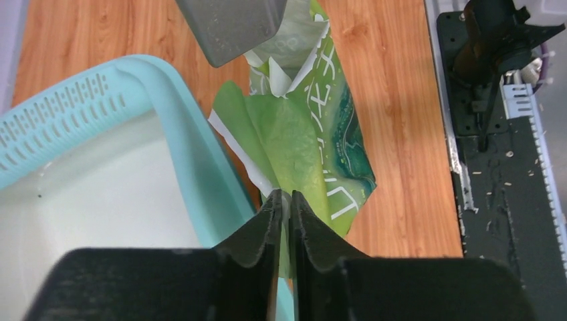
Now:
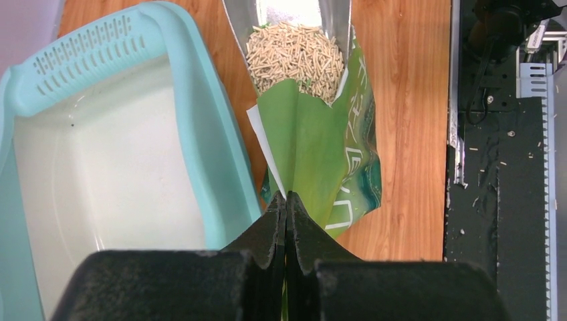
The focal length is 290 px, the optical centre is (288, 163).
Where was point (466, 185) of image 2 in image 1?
[476, 210]
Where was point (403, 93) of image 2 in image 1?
[400, 125]
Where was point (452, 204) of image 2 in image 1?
[467, 231]
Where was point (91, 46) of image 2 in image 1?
[62, 110]
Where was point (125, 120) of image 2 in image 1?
[104, 184]
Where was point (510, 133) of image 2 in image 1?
[508, 153]
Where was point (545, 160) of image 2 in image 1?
[545, 176]
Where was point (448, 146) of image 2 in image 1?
[453, 173]
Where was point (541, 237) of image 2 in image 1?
[558, 253]
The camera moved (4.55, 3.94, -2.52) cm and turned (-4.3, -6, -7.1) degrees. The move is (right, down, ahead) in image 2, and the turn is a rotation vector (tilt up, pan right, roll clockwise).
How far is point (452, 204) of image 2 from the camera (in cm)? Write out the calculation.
Same point in image 1: (467, 231)
Lens distortion: small
With the camera's turn undone = (467, 231) rotated by (4.3, 6, 7.1) degrees = (499, 237)
Shift in x = 499 - 452 = 47 px
Pixels from centre = 499 - 288 = 211 px
Depth = (focal length * move right - pixels from centre * move ahead) / shift = (290 * 4.55 - 211 * (-2.52)) / 47 = (1319.5 - (-531.72)) / 47 = 1851.22 / 47 = 39.4 cm
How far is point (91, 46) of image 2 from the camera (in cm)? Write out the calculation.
Same point in image 1: (62, 110)
Lens distortion: small
With the camera's turn undone = (62, 110) rotated by (4.3, 6, 7.1) degrees = (112, 67)
Shift in x = 112 - 91 = 21 px
Pixels from centre = 112 - 288 = -176 px
Depth = (focal length * move right - pixels from centre * move ahead) / shift = (290 * 4.55 - (-176) * (-2.52)) / 21 = (1319.5 - 443.52) / 21 = 875.98 / 21 = 41.7 cm
